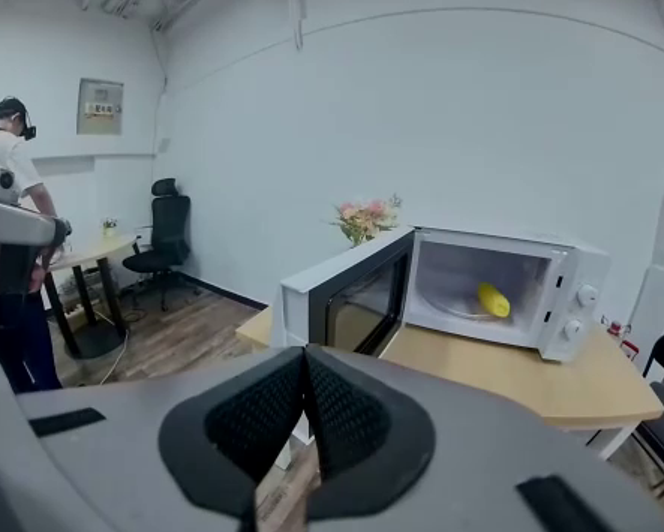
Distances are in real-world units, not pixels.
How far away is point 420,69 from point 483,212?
2.756 feet

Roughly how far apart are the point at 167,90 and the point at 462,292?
2.96 metres

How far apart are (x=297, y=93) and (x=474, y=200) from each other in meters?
1.24

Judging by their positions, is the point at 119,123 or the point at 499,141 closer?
the point at 499,141

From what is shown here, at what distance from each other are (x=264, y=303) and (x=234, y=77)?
6.153ft

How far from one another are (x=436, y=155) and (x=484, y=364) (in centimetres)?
104.0

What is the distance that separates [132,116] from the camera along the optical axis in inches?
55.27

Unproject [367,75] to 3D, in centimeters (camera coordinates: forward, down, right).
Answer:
(102.6, -107.4, 23.6)

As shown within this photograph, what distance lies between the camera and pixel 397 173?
1.17 m

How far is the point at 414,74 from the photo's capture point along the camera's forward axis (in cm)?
94.5

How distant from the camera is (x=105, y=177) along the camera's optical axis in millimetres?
1380

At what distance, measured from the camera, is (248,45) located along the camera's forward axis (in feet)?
3.82

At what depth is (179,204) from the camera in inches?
71.03

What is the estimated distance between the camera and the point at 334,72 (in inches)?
42.31

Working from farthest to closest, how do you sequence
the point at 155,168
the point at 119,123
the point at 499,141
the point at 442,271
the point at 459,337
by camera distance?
the point at 155,168, the point at 119,123, the point at 499,141, the point at 442,271, the point at 459,337

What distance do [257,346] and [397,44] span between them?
157.8 centimetres

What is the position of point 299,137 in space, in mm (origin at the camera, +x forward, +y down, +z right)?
(1288, -823, -200)

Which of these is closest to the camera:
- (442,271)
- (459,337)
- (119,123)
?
(459,337)

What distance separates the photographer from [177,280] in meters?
2.17

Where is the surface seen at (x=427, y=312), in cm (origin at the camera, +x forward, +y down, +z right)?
(52.8, 11.3, 22.8)

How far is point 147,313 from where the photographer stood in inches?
61.52

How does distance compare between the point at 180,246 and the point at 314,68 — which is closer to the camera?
the point at 314,68

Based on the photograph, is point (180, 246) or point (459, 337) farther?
point (180, 246)
